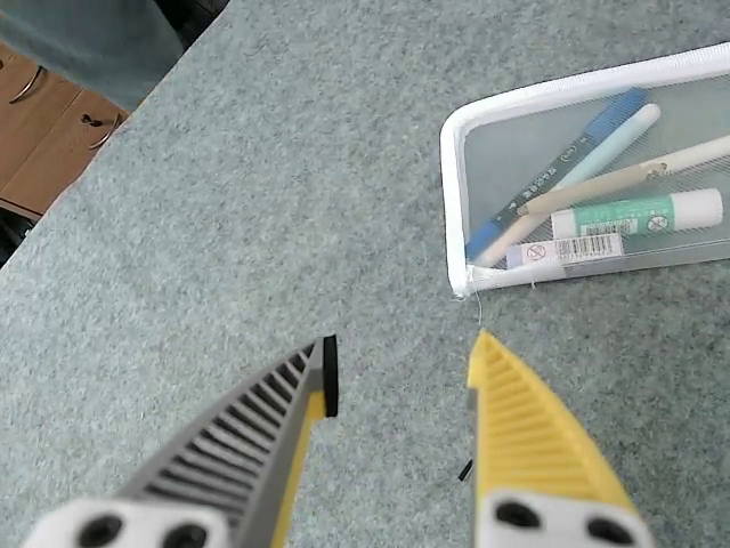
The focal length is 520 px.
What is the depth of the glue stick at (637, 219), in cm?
29.7
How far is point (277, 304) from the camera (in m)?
0.368
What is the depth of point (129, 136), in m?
0.479
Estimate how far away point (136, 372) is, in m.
0.401
